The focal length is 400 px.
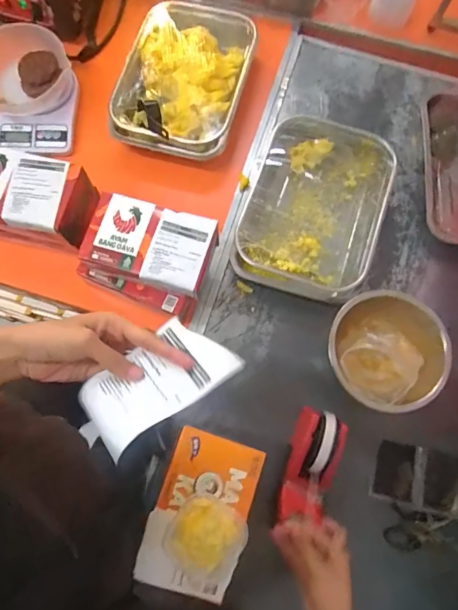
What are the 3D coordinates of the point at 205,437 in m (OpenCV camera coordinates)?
(-0.030, 0.168, 0.501)

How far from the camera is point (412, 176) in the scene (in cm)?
74.3

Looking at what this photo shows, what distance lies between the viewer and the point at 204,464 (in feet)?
1.615

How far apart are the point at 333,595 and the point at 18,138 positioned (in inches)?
34.01

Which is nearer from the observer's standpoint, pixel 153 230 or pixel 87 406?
pixel 87 406

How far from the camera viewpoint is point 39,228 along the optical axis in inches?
22.73

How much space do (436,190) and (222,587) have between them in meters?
0.725

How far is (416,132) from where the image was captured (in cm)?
75.2

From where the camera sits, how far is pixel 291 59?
0.804m

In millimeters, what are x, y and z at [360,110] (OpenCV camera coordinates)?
(255, -379, 792)

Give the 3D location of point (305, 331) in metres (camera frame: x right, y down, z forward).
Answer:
(0.129, 0.045, 0.677)

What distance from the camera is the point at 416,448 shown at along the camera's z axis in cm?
61.6

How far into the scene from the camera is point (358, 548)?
81.9 cm

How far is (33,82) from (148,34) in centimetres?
22.8

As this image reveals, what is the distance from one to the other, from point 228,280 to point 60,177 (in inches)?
11.99

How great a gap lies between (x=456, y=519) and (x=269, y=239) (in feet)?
1.646

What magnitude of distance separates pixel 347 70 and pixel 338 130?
0.645ft

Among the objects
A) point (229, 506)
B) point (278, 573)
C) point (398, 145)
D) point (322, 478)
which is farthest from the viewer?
point (398, 145)

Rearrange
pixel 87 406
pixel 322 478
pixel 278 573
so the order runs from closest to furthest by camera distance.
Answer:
pixel 87 406, pixel 322 478, pixel 278 573

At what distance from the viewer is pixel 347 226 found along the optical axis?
69.1 cm

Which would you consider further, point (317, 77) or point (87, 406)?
point (317, 77)

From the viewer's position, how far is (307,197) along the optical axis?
2.356 feet

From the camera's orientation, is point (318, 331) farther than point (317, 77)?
No
